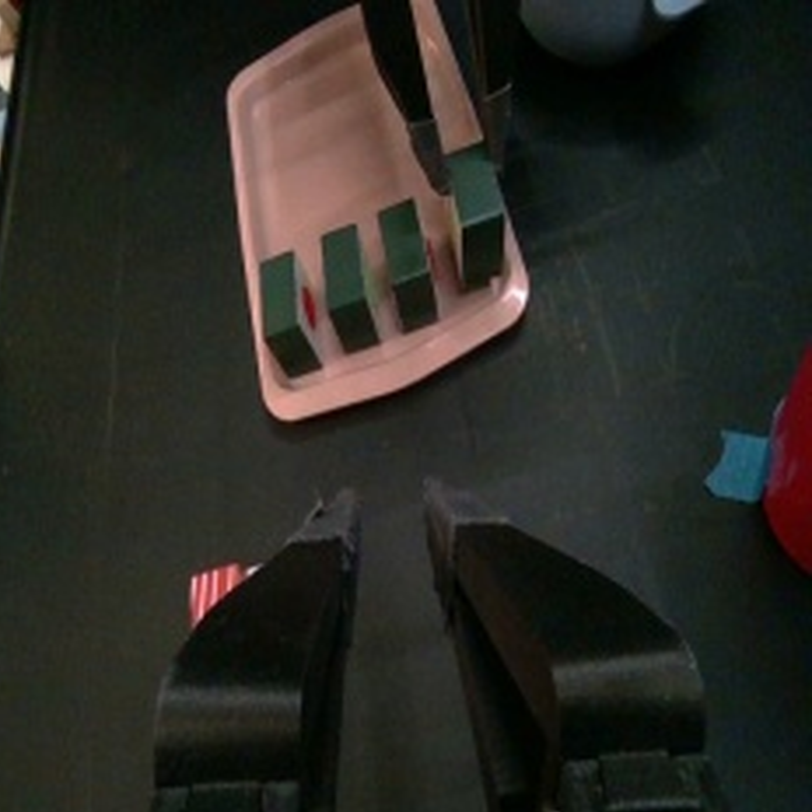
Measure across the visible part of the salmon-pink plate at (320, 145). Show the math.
Actual size: about 22.5 cm
Edge pixels: (245, 70), (423, 376)
Apparent size = sqrt((423 - 245)^2 + (376 - 70)^2) = 354 px
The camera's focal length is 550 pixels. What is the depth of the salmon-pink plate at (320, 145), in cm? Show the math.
Distance = focal length * actual size / apparent size = 550 * 22.5 / 354 = 35.0 cm
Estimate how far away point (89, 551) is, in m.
0.310
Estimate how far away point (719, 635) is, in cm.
22.8
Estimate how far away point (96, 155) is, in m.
0.417
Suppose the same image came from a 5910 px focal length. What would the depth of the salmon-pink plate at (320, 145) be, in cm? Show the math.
Distance = focal length * actual size / apparent size = 5910 * 22.5 / 354 = 375.6 cm
